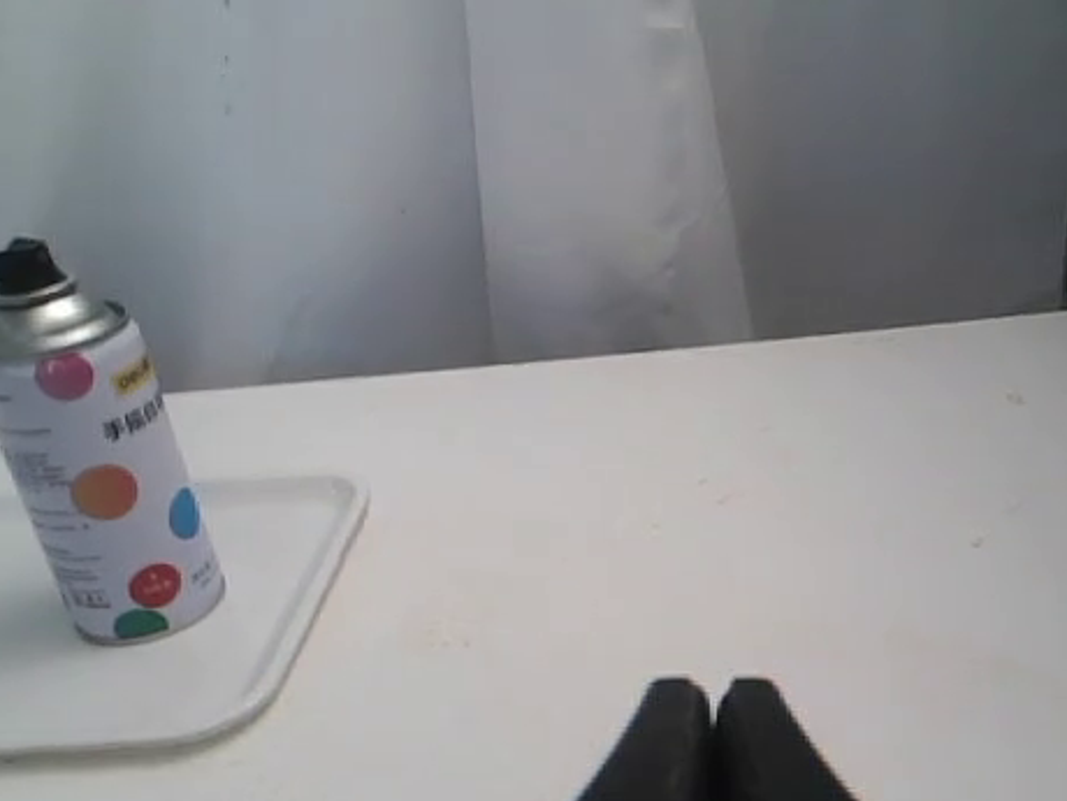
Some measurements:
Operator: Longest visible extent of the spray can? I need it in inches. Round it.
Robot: 6
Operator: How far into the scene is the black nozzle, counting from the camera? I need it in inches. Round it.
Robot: 16
